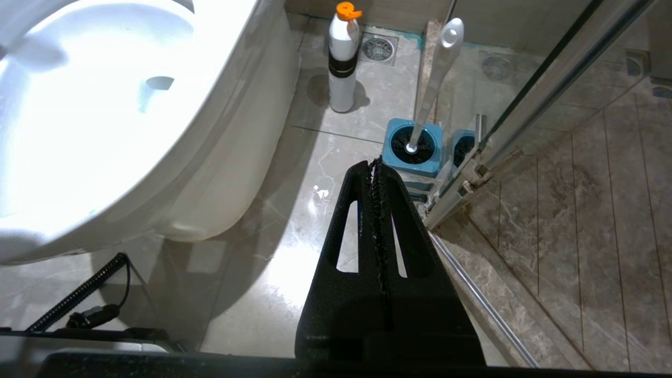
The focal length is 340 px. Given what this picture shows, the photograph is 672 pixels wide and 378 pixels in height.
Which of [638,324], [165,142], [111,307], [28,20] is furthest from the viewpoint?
[638,324]

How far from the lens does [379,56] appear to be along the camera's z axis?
34.72 inches

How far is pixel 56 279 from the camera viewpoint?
689 mm

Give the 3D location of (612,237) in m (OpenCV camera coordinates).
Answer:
(0.570, 0.096, 0.677)

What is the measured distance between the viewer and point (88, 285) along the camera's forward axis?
67.4 cm

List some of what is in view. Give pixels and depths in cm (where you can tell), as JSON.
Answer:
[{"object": "toilet brush", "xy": [440, 63], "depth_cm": 38.4}, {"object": "glass shower door", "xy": [525, 105]}, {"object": "brush holder", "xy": [411, 150], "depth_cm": 60.3}, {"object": "toilet bowl", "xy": [226, 121], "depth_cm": 44.3}, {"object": "orange cap", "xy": [345, 10]}]

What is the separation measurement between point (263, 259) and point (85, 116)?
395 millimetres

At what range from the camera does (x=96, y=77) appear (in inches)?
20.82

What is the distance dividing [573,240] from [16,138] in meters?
0.951

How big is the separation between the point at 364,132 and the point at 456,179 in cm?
35.2

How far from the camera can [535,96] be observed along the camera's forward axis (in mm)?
294

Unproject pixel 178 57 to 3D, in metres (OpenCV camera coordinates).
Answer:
(-0.265, -0.224, 0.557)

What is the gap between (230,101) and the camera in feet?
1.407

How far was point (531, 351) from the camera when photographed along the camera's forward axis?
57.7 centimetres

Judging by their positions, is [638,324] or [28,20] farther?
[638,324]

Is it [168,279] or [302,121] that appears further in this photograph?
[302,121]

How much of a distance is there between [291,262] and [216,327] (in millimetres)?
189

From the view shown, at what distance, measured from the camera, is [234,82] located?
1.378ft
